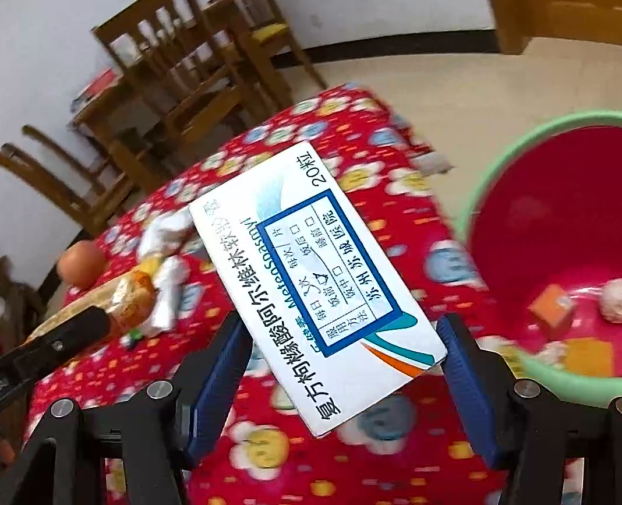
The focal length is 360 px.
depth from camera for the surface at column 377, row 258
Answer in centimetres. About 11.0 cm
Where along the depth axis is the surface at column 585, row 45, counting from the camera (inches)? About 40.6 in
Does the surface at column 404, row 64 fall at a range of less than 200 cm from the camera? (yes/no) Yes
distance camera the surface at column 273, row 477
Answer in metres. About 0.173 m
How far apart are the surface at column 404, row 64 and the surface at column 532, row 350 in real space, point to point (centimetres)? About 165.3 cm
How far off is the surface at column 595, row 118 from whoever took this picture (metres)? About 0.222 m
